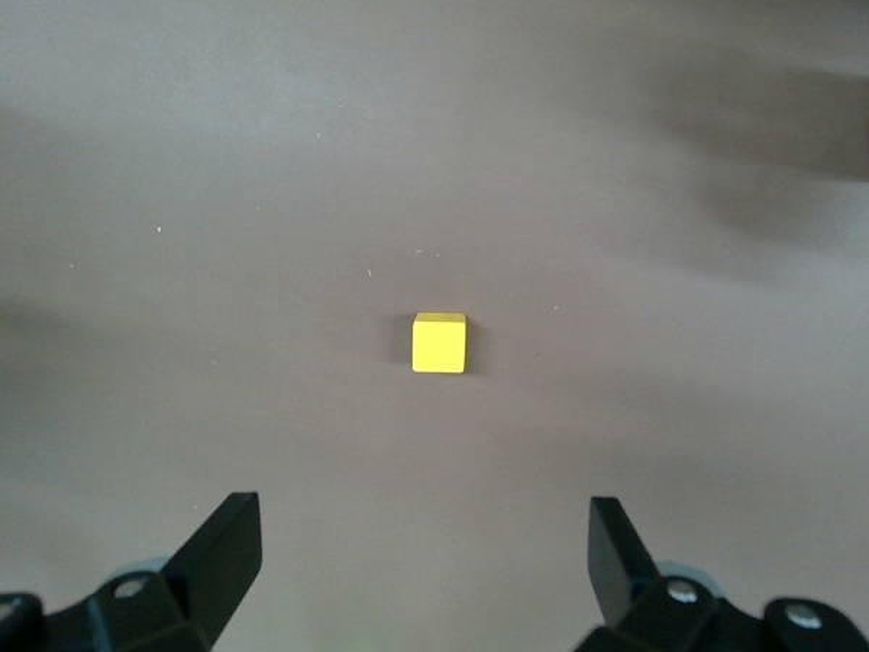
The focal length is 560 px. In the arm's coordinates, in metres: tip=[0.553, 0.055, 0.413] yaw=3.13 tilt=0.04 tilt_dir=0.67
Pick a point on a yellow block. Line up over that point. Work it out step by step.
Yellow block: pixel (439, 333)
Where the gripper would land: (464, 308)
Gap right in the picture ≈ -0.023 m
Gap up in the picture ≈ -0.017 m
Picture right, in the arm's axes = (cos(yaw), sin(yaw)) = (cos(3.13), sin(3.13)) = (-1.000, 0.012)
Picture up, in the arm's axes = (-sin(yaw), cos(yaw)) = (-0.012, -1.000)
Move = gap right × picture right + gap up × picture up = -0.023 × (-1.000, 0.012) + (-0.017) × (-0.012, -1.000) = (0.023, 0.017) m
Goal = tip + move = (0.553, 0.055) + (0.023, 0.017) = (0.576, 0.072) m
Distance to move = √(0.023² + 0.017²) = 0.029 m
Lined up before the move (within 0.02 m)? 0.029 ≥ 0.02, so no
